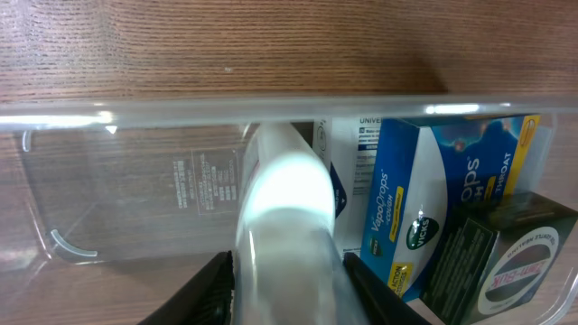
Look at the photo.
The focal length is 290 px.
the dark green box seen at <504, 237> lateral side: Right.
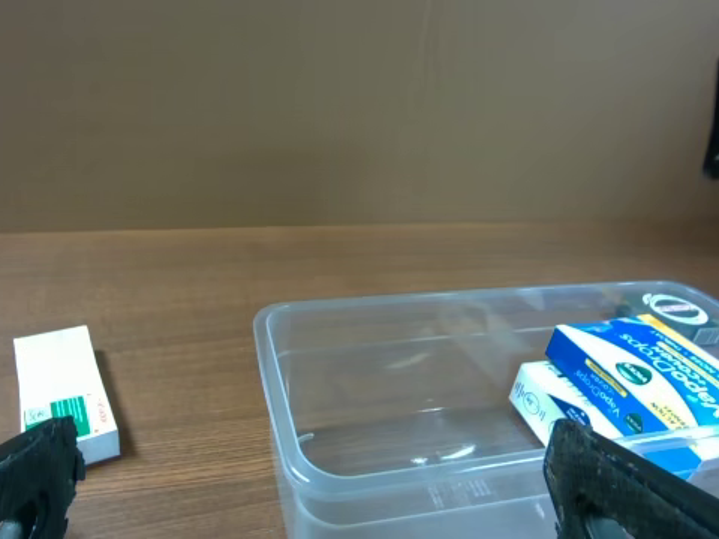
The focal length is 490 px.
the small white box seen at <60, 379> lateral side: Left.
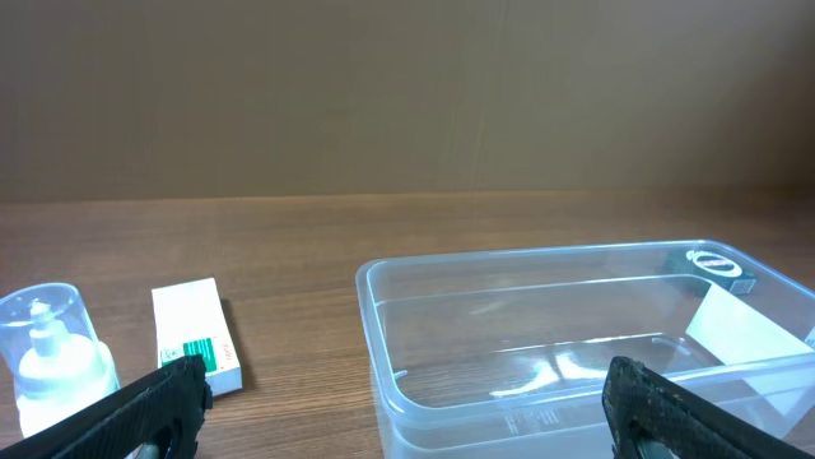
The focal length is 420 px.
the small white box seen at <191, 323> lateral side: Left.
